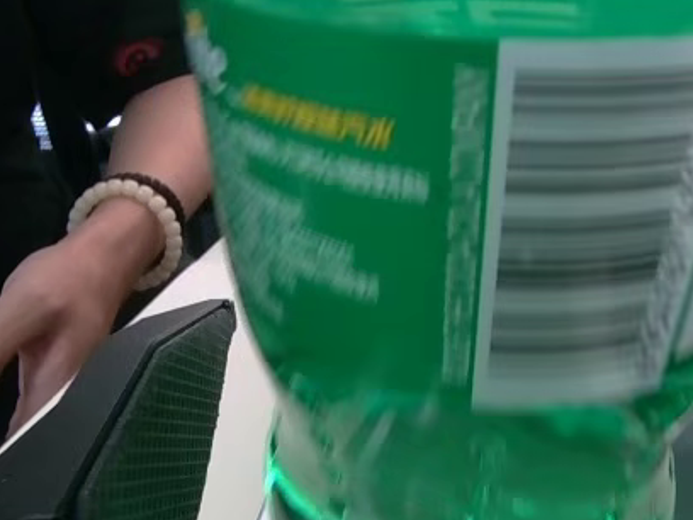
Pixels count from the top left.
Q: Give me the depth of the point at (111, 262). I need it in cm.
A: Approximately 41.5 centimetres.
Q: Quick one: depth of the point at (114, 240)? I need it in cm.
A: Roughly 42.1 centimetres from the viewpoint.
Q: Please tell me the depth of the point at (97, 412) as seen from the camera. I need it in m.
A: Roughly 0.067 metres.
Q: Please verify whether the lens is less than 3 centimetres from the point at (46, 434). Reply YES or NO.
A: NO
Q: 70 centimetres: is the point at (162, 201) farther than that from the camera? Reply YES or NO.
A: NO
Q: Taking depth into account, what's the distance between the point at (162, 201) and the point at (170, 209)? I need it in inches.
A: Roughly 0.3 inches.
